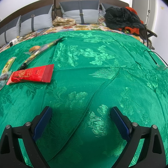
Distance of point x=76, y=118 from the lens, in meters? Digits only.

0.107

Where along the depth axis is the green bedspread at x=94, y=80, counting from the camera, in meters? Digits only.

0.152

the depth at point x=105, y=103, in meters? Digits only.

0.123

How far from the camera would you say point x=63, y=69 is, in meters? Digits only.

0.169

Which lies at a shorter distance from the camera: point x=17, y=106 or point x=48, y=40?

point x=17, y=106

